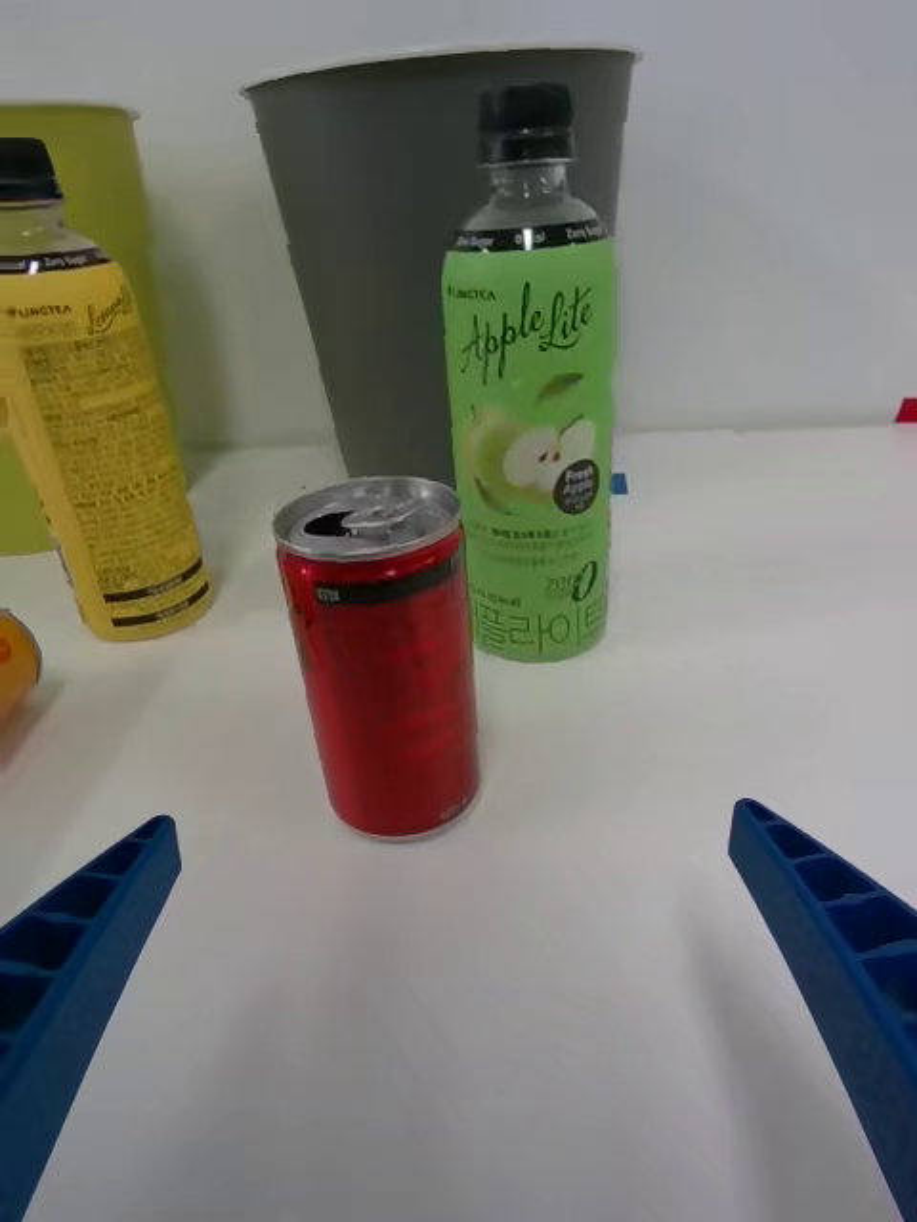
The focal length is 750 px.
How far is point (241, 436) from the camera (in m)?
0.611
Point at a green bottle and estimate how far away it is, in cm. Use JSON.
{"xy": [533, 398], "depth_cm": 26.0}
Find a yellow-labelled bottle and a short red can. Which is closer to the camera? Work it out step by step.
Yellow-labelled bottle: at (86, 419), depth: about 30.4 cm
Short red can: at (379, 659), depth: about 19.9 cm
Depths: 19.9 < 30.4
Closer to the camera: short red can
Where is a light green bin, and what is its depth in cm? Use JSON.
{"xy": [109, 210], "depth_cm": 41.3}
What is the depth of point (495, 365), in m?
0.258
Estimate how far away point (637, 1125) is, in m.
0.166
